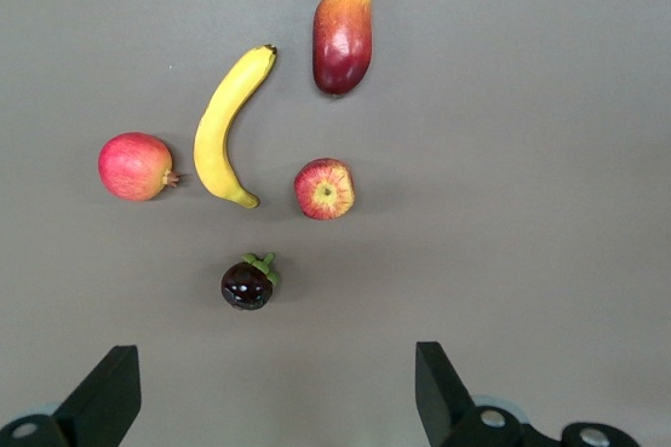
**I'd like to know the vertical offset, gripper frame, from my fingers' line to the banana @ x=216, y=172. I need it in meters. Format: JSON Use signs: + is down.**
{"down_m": -0.035}

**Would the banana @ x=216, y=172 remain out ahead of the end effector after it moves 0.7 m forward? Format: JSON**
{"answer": false}

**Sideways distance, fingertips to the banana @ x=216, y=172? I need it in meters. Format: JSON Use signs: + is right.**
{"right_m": -0.097}

